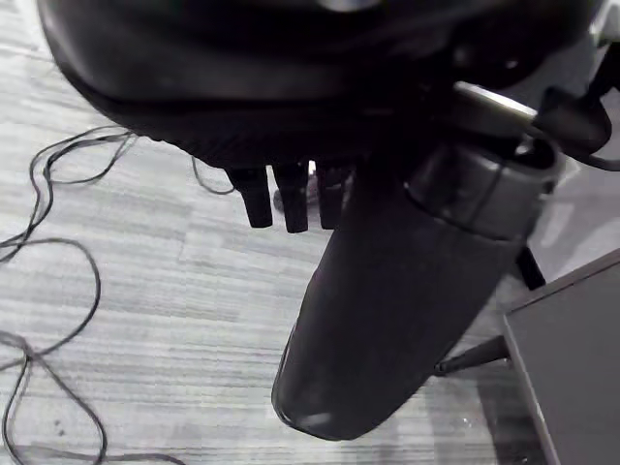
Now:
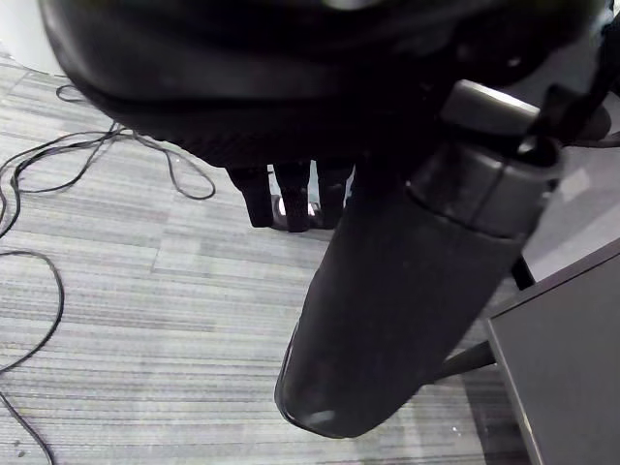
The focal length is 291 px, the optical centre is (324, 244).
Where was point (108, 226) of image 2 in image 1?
[136, 218]
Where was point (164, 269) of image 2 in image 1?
[189, 261]
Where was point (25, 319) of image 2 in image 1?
[61, 305]
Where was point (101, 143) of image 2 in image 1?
[128, 137]
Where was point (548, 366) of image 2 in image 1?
[564, 362]
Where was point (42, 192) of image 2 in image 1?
[73, 183]
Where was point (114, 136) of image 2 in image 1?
hidden
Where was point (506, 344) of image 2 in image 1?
[522, 340]
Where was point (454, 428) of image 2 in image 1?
[465, 419]
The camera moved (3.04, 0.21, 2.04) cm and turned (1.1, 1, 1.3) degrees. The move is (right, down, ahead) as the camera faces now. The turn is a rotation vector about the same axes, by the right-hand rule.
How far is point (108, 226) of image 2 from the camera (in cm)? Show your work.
Same point in image 1: (136, 218)
Lens distortion: small
Without the rotation = (136, 218) rotated by (-1.1, -1, -1.3) degrees = (129, 228)
Disparity in x = 129 - 108 = 21 px
Pixels from centre = 129 - 324 = -195 px
Depth = (focal length * move right - pixels from centre * move ahead) / disparity = (291 * 3.04 - (-195) * 2.04) / 21 = (884.64 - (-397.8)) / 21 = 1282.44 / 21 = 61.1 cm
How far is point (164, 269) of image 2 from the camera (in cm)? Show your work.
Same point in image 1: (189, 261)
Lens distortion: small
Without the rotation = (189, 261) rotated by (-1.1, -1, -1.3) degrees = (183, 270)
Disparity in x = 183 - 164 = 19 px
Pixels from centre = 183 - 324 = -141 px
Depth = (focal length * move right - pixels from centre * move ahead) / disparity = (291 * 3.04 - (-141) * 2.04) / 19 = (884.64 - (-287.64)) / 19 = 1172.28 / 19 = 61.7 cm
